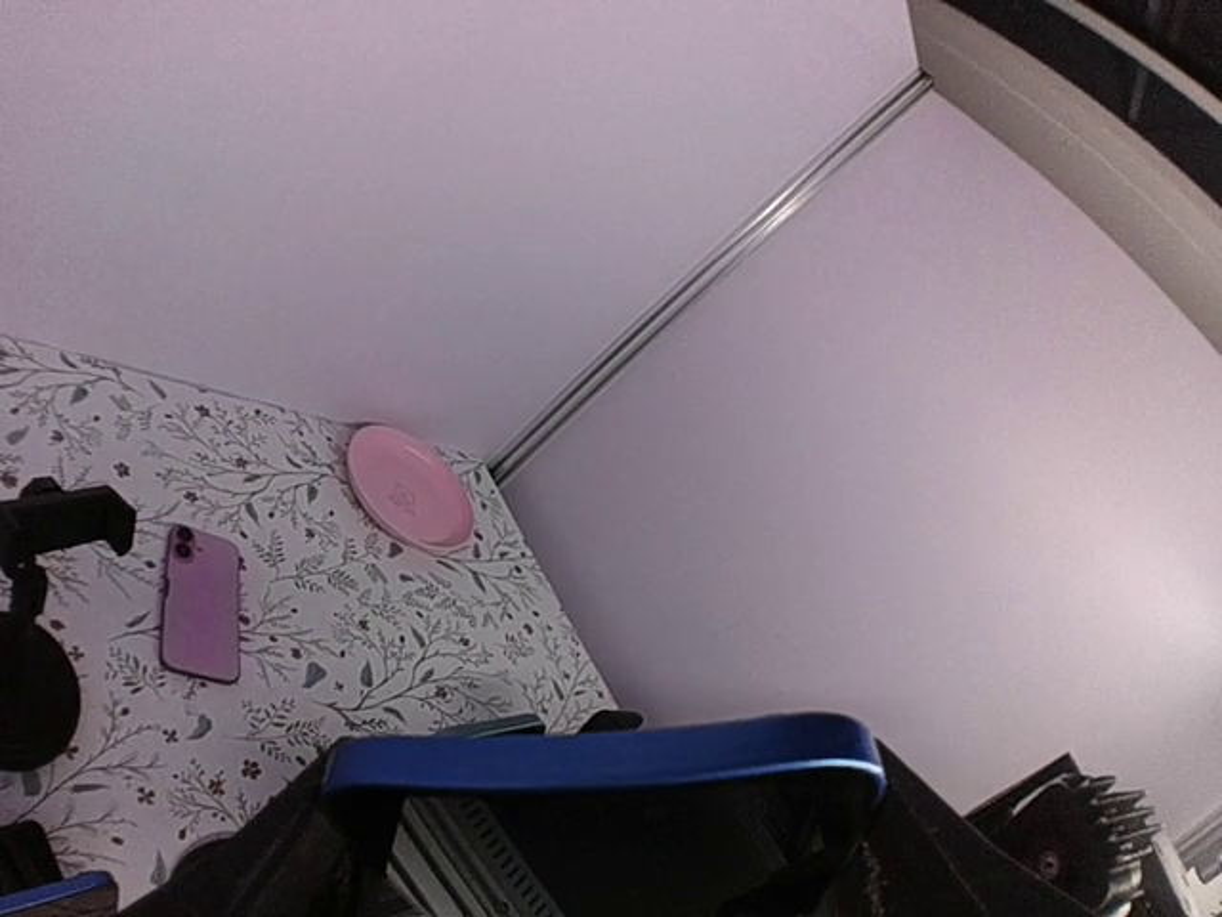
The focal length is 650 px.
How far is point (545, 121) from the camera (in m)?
0.618
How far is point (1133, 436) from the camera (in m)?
0.612
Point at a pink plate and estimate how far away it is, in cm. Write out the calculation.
Location: (405, 486)
Edges: (357, 431), (459, 547)
Span in the image = √((459 − 357)² + (547 − 431)²) = 154 px
Real span ≈ 19.6 cm
Distance = focal length × real span ÷ span in the image = 650 × 19.6 ÷ 154 = 82.7 cm
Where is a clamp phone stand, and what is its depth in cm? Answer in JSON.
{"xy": [52, 516], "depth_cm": 21.7}
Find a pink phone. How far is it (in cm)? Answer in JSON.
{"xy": [201, 562], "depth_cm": 49.2}
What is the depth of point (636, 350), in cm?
98.1
